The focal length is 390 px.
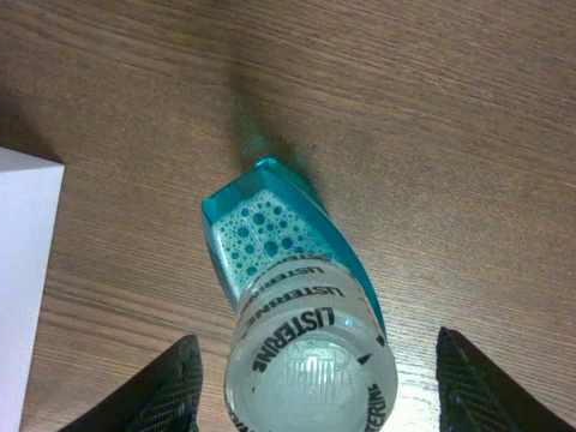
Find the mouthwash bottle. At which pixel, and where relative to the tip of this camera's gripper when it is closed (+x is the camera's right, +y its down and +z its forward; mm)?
(282,259), offset (-5, -24, -4)

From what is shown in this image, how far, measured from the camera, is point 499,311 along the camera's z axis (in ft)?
0.83

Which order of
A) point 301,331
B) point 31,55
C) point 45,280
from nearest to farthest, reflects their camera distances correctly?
point 301,331
point 31,55
point 45,280

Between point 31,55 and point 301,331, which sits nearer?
point 301,331

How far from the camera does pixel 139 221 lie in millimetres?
241

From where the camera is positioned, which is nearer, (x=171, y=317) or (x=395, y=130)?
(x=395, y=130)

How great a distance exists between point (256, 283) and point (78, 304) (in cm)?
21.0

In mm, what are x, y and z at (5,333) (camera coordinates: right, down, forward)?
(-155, 64, 218)

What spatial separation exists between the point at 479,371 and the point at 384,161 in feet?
0.58

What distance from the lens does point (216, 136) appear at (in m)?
0.23

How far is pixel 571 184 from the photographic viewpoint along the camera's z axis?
0.24 m

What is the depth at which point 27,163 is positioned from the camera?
0.21 meters

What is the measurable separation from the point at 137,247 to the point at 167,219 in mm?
27

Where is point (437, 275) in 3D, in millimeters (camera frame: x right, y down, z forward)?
(97, 38, 248)

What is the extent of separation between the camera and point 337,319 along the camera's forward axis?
0.07 meters

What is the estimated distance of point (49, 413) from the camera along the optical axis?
0.27 metres

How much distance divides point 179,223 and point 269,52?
0.12 meters

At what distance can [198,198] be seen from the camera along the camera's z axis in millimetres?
238
